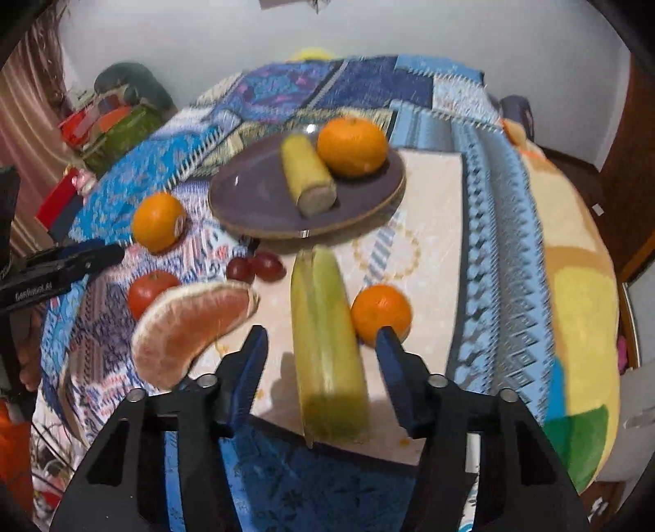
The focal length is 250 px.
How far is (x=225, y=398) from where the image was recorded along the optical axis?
7.1 centimetres

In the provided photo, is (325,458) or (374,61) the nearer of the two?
(325,458)

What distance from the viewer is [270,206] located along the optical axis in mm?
221

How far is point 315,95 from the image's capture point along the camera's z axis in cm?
38.3

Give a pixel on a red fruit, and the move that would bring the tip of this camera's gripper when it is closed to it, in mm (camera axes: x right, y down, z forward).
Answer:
[150,289], offset (-123, -24, 23)

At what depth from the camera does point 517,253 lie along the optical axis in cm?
16.5

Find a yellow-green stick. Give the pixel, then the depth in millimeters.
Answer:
(309,176), 188 millimeters

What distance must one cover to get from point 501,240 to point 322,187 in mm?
157

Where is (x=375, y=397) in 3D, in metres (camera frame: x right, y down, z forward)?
(0.033, 0.074, 0.132)

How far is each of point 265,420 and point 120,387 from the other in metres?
0.127

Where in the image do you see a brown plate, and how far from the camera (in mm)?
[254,192], 236 mm

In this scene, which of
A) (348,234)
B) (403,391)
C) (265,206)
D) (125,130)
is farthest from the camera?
(125,130)

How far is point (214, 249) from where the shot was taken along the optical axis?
0.690 ft

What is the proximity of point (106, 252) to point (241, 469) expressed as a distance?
0.185 meters

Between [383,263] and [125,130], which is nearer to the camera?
[383,263]

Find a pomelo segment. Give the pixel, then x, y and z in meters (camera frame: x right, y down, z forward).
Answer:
[188, 327], at (-0.084, 0.037, 0.145)

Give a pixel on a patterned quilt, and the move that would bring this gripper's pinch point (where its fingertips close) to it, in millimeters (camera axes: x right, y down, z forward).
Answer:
(491,197), offset (164, -108, 66)

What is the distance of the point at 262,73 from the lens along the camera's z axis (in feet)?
1.383

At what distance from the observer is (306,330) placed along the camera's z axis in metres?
0.127

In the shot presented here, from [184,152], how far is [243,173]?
0.169 m

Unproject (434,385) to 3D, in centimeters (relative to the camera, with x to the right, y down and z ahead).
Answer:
(3.8, 3.8, 7.1)

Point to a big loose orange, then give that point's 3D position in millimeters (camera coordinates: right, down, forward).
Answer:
(158,221), at (-155, -48, 204)

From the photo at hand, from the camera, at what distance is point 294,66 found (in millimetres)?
443
